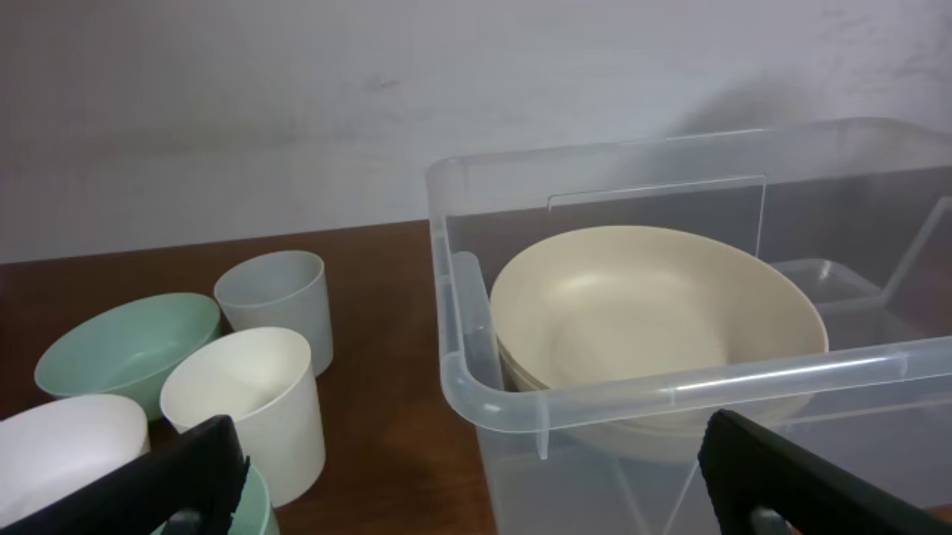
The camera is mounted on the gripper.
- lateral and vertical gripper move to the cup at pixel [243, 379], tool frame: 142 mm to the left, then 117 mm down.
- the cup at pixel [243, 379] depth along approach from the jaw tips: 161 mm.
